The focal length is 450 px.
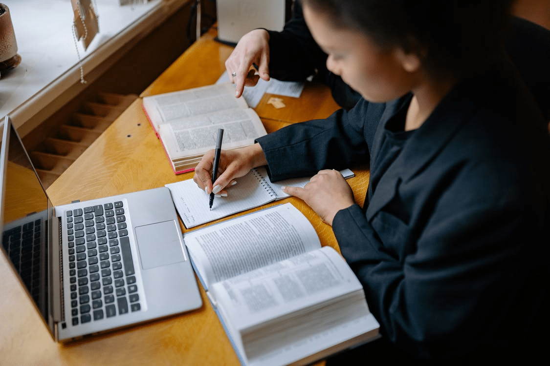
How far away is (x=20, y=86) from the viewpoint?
4.06 feet

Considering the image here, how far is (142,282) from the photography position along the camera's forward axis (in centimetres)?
75

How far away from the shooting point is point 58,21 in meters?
1.57

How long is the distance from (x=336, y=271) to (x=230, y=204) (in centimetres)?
30

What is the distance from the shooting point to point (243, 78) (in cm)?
115

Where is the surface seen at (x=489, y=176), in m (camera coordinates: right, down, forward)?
(0.27, -0.01, 0.57)

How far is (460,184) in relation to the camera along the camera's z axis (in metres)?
0.59

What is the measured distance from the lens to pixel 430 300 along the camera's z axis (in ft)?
2.07

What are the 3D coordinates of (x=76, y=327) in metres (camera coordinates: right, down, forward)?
(-0.30, 0.22, 0.68)

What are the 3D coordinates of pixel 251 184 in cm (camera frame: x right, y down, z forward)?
(-5, 0, 99)

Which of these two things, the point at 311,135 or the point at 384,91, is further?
the point at 311,135

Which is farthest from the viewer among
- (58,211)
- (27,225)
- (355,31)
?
(58,211)

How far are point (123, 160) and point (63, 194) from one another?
0.55ft

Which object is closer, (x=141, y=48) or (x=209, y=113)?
(x=209, y=113)

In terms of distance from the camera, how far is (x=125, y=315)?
703 mm

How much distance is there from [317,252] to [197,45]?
110 centimetres

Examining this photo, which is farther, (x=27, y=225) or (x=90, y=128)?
(x=90, y=128)

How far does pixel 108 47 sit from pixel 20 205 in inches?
39.1

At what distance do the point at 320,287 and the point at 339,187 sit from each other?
30 centimetres

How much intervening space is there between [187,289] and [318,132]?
1.63 feet

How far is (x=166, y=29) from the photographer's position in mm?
2156

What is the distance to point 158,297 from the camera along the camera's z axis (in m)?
0.73

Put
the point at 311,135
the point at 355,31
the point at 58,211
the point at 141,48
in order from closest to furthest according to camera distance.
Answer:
the point at 355,31 < the point at 58,211 < the point at 311,135 < the point at 141,48
